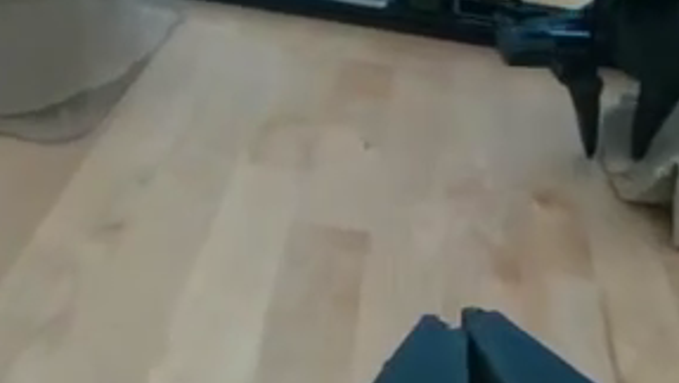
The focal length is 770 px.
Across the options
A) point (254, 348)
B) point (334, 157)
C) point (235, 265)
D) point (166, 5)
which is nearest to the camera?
point (254, 348)

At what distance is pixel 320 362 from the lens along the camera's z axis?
1.280 ft

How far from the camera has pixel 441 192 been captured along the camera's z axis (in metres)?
0.514

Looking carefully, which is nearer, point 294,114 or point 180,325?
point 180,325

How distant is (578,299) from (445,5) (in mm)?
348

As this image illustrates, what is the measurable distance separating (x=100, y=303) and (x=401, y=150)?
238 mm

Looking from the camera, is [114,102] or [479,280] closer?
[479,280]

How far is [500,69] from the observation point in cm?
66.2

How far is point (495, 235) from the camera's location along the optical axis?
485mm

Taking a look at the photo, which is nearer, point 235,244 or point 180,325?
point 180,325

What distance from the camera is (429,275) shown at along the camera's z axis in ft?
1.473

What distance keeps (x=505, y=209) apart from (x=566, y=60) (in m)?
0.110

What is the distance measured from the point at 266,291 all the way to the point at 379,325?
6.5 cm

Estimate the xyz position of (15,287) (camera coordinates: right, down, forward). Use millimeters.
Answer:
(-170, 51, 412)

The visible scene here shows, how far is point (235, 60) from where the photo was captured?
625 millimetres

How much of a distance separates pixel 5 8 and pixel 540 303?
0.358 meters

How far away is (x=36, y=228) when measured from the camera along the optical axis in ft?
1.469

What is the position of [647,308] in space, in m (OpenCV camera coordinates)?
(0.183, 0.070, 0.444)

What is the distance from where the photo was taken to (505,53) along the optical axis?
0.523 meters

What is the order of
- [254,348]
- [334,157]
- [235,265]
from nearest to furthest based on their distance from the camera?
[254,348] → [235,265] → [334,157]

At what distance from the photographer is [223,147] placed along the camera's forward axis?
53.1cm

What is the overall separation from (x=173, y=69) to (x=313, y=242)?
22.1 centimetres

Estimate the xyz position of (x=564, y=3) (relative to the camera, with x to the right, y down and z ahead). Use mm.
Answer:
(230, -192, 770)
